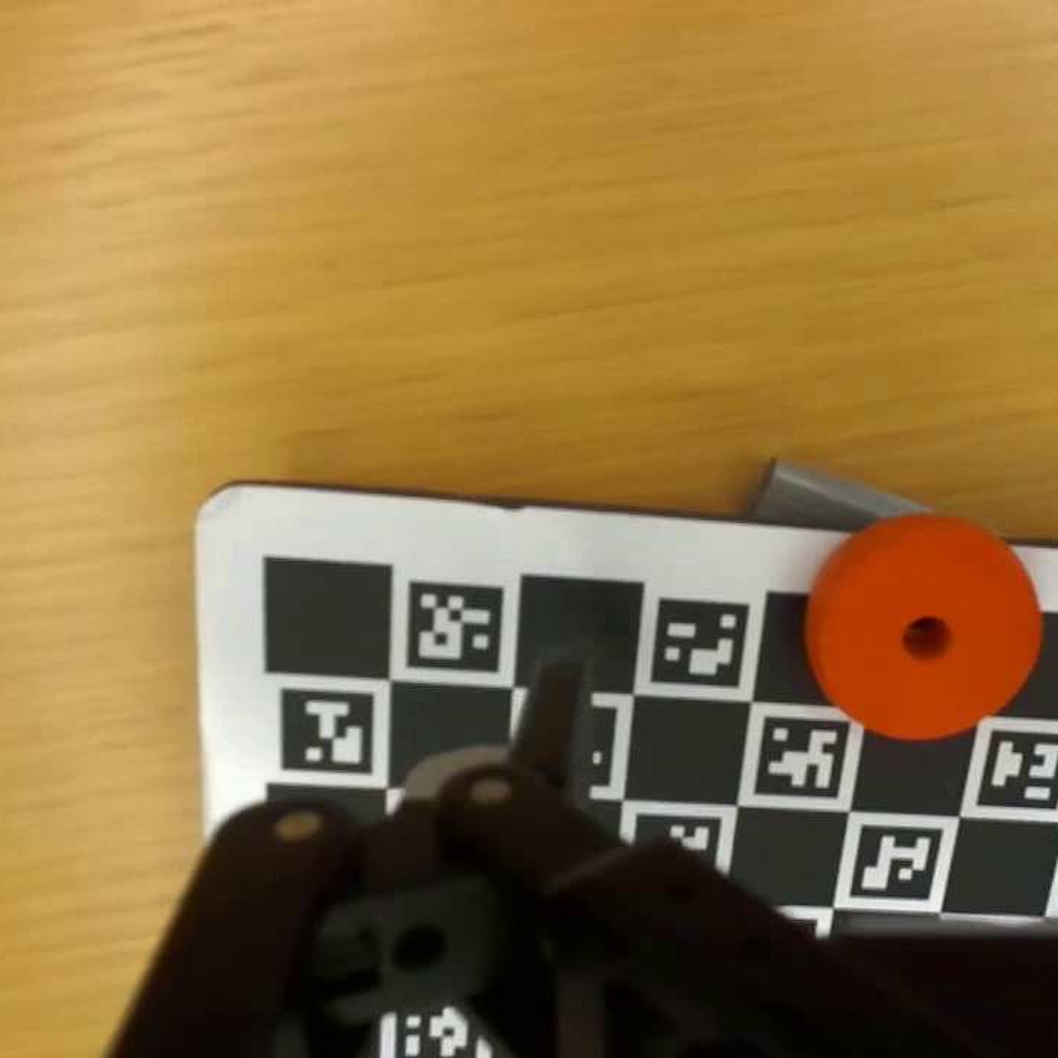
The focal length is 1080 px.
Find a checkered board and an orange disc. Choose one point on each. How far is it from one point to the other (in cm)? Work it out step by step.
Checkered board: at (391, 604), depth ≈ 17.5 cm
Orange disc: at (920, 604), depth ≈ 17.1 cm
Difference in the image plane ≈ 8.5 cm
Depth difference = 17.5 - 17.1 = 0.4 cm
Total distance = √(difference in the image plane² + depth difference²) = √(8.5² + 0.4²) = 8.5 cm
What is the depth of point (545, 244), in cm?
18.1
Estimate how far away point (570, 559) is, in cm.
17.4
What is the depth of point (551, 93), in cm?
17.5
